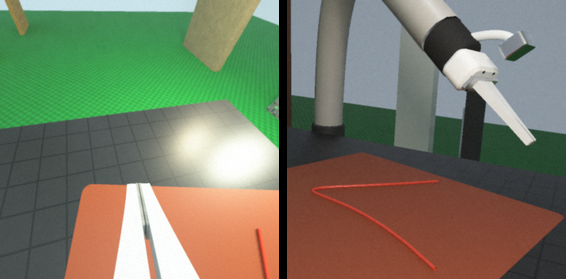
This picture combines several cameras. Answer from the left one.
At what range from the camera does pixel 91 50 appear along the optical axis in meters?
1.940

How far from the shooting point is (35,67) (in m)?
1.528

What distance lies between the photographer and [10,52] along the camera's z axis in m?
1.679

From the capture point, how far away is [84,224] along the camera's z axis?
197 mm

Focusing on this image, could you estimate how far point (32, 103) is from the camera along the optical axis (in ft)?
3.900

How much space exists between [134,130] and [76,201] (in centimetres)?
17.7

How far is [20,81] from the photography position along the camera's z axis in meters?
1.355

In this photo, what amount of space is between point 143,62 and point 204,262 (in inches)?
80.00

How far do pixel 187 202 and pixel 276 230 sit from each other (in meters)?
0.133

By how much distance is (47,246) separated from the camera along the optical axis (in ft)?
0.578

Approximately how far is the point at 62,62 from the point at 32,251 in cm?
203.3

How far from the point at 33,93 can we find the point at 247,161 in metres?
1.634

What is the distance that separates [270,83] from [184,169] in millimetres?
2306

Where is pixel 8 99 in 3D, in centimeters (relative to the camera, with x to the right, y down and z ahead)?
(-119.6, -36.7, 118.2)

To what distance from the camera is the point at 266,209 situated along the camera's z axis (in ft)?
0.822

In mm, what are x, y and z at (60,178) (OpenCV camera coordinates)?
(-137, 67, 230)

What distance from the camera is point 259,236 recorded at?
221 millimetres

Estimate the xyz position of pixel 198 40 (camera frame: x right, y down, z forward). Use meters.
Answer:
(0.793, -1.367, 2.041)
